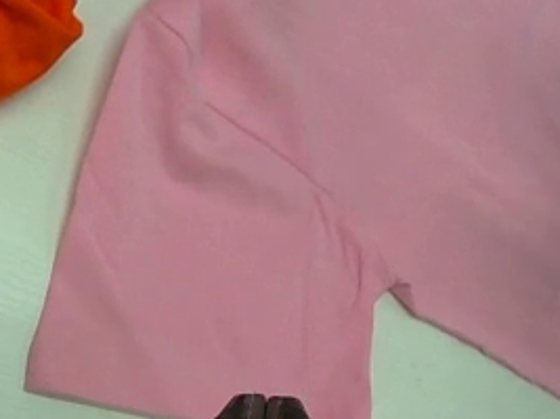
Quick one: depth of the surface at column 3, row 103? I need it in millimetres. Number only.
384
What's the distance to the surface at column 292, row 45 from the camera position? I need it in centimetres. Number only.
48.2
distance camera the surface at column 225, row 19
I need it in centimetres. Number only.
45.5
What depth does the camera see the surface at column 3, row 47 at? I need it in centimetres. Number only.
35.5
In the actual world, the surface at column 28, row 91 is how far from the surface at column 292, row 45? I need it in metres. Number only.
0.157
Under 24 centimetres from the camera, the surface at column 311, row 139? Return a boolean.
False
